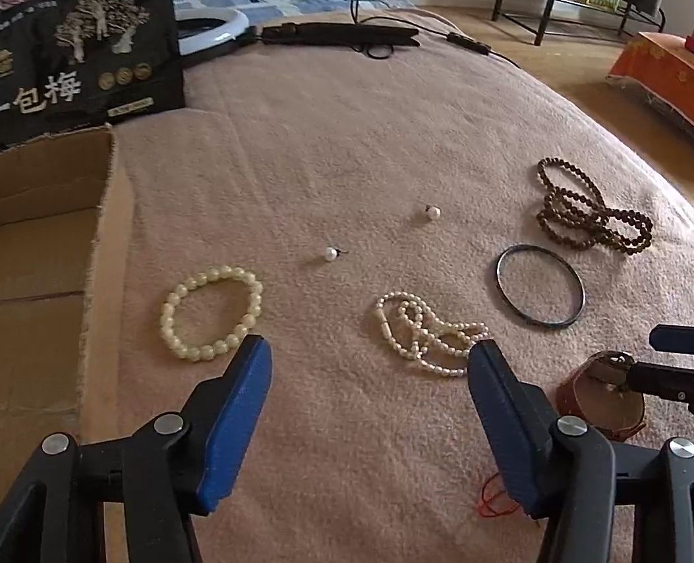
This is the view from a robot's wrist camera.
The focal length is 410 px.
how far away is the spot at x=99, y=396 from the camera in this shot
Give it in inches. 5.8 inches
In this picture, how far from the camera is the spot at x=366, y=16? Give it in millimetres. 541 millimetres
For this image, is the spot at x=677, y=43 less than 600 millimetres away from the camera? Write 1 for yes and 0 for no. 0
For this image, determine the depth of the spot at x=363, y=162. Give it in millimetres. 316 millimetres
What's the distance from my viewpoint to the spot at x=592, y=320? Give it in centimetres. 24.2 centimetres
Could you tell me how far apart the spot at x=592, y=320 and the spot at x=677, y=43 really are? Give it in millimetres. 1883 millimetres
